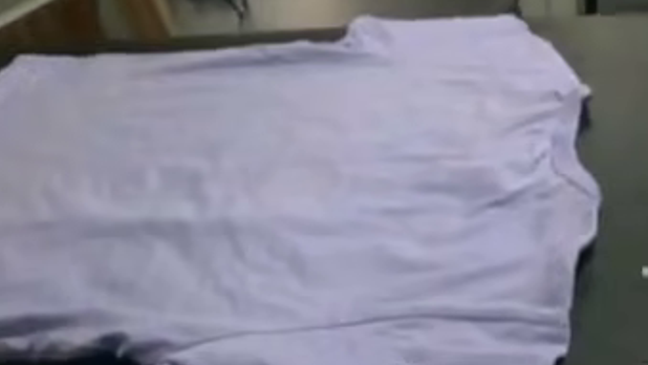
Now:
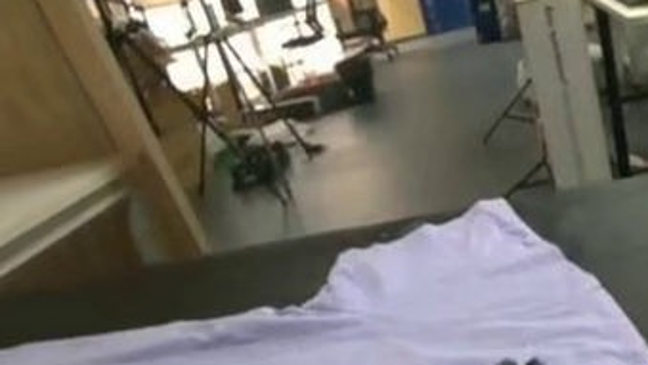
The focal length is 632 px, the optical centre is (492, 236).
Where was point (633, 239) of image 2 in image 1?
[584, 62]
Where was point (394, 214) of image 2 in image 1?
hidden
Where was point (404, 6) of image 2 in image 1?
out of view
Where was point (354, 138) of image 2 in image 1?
out of view
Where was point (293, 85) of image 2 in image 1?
out of view
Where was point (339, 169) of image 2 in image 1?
out of view
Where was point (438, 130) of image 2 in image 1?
out of view
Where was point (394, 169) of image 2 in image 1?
out of view
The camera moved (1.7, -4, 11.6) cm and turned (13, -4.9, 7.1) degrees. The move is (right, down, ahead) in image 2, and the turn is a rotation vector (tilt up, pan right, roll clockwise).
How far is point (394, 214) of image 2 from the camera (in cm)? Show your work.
Match in image 1: hidden, so can't triangulate
Depth ~ 274.0 cm
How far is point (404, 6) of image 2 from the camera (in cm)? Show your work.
Match in image 1: out of view, so can't triangulate
Depth ~ 576.2 cm
